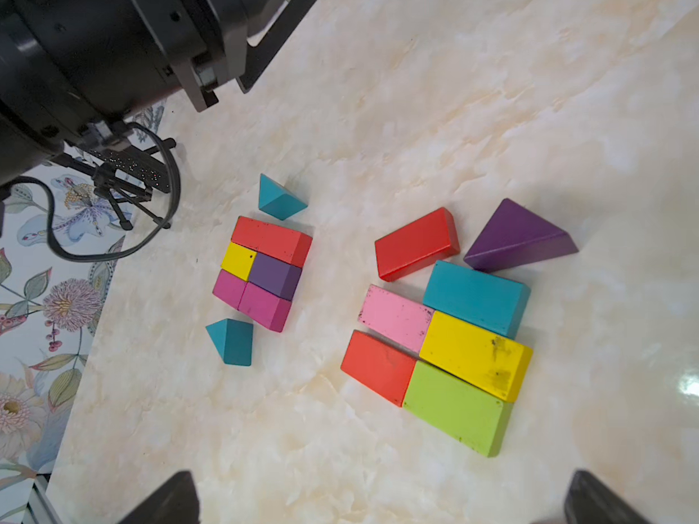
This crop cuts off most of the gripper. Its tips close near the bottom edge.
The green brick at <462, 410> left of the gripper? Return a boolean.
False
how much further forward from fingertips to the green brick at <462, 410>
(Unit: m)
About 0.102 m along the axis.
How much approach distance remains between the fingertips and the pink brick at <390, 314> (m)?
Approx. 0.165 m.
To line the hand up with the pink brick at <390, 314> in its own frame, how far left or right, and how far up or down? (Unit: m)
Shift 0.005 m right and 0.049 m down.
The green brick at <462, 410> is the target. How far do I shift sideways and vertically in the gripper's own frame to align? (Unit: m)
It's 0.046 m right and 0.071 m down.
